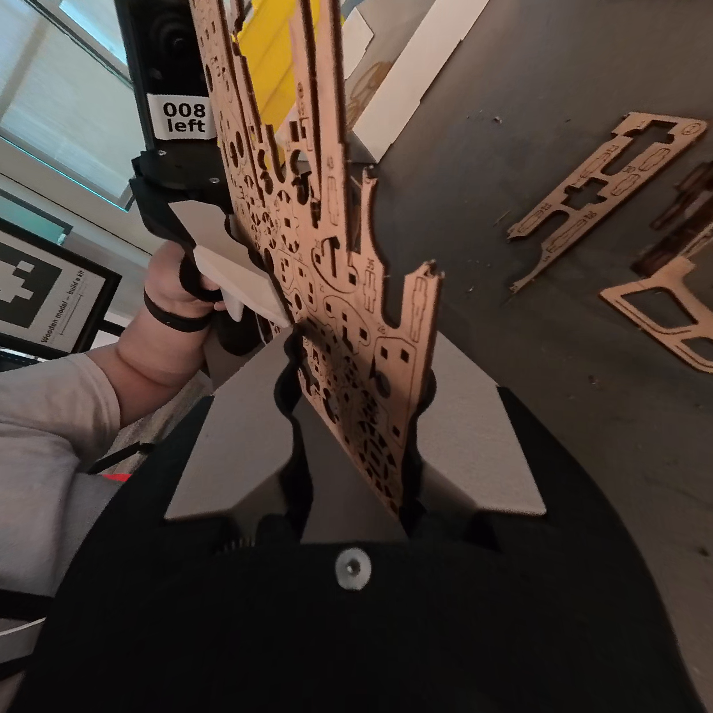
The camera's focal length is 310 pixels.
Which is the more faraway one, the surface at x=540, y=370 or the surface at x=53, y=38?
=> The surface at x=53, y=38
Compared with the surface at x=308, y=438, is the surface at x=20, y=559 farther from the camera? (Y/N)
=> Y
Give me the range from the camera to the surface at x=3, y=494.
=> 0.246 metres
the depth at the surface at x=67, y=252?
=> 0.673 metres
